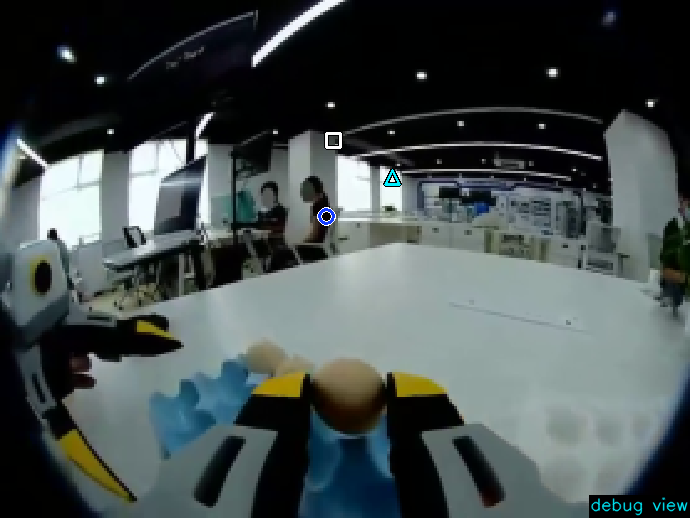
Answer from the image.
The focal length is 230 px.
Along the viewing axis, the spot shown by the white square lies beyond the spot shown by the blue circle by 2.30 m.
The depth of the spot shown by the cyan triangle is 5.97 m.
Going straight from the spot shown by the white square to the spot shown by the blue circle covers 3.26 m.
